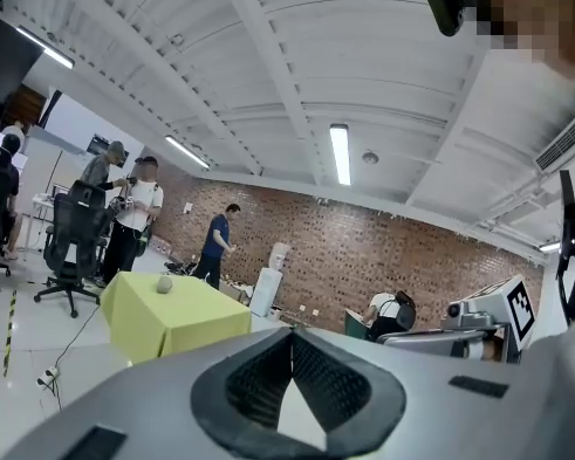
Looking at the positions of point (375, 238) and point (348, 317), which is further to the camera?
point (375, 238)

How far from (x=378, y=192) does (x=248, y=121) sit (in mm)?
2595

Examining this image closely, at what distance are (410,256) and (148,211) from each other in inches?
152.87

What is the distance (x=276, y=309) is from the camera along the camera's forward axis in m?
3.024

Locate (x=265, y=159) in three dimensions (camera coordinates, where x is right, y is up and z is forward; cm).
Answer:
(-48.3, 153.8, 373.7)

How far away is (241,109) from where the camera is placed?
235.0 centimetres

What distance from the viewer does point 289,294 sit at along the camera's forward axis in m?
3.145

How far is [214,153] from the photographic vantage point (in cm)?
418.1

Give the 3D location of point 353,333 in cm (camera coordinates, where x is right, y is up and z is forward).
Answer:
(91.6, -142.7, 214.2)

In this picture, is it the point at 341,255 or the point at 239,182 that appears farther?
the point at 239,182

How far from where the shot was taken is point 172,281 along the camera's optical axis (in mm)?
1059

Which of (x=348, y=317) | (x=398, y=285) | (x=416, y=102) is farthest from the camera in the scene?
(x=398, y=285)

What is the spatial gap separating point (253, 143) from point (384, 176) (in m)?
2.442

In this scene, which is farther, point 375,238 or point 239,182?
point 239,182

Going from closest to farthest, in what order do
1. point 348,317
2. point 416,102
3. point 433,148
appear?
point 416,102 < point 433,148 < point 348,317

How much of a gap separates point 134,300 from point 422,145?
302.1cm

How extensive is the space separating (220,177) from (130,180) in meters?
2.972

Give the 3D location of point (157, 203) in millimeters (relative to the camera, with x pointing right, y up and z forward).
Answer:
(-1534, 338, 1826)

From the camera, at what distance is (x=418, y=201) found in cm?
280.1

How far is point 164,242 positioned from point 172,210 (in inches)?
41.83

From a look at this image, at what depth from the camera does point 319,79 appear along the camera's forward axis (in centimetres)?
153.8

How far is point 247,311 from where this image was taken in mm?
1050

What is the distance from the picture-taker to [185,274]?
10.799 ft
